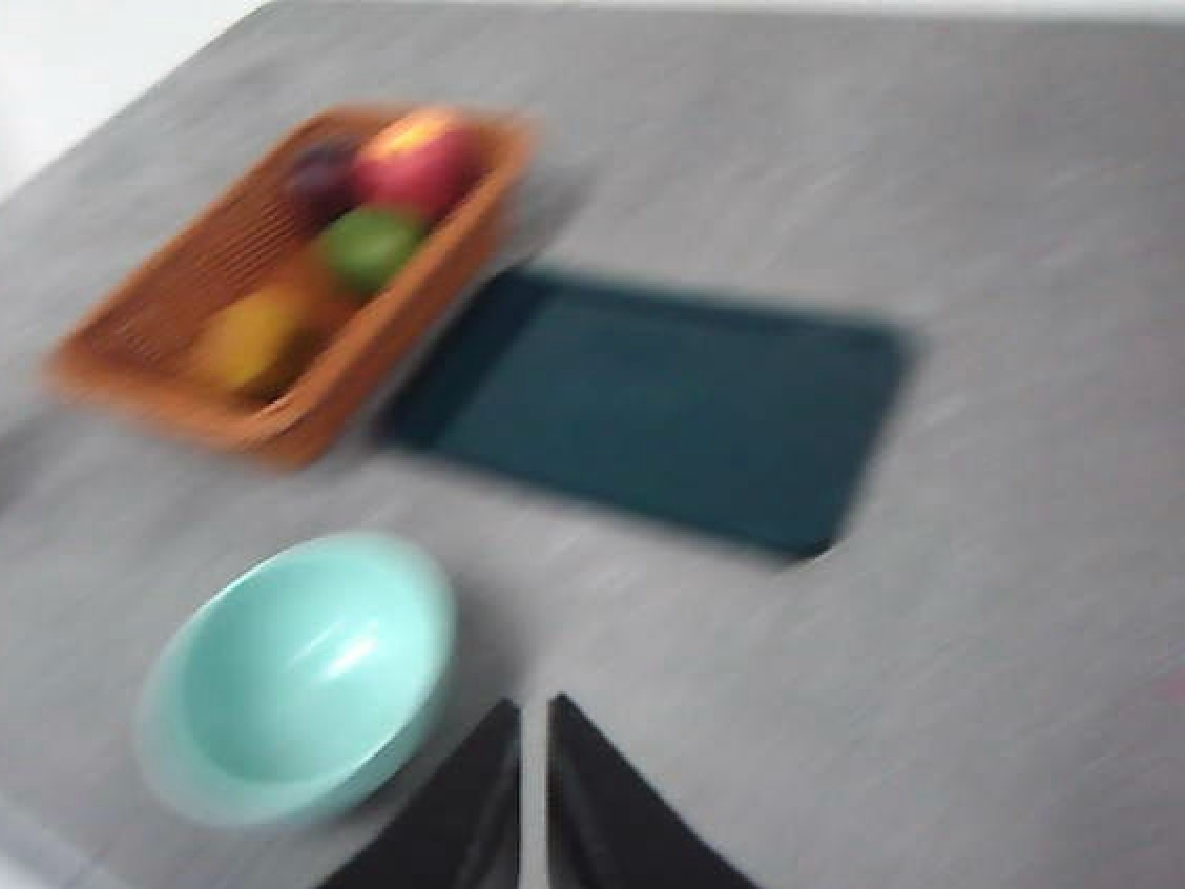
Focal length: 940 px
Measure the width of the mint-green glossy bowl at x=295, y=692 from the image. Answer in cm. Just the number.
16.3

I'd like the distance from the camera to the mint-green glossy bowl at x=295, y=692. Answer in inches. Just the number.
17.5

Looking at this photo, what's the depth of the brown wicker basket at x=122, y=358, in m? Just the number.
0.596

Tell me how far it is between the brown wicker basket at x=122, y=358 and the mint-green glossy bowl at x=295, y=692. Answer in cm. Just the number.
27.6

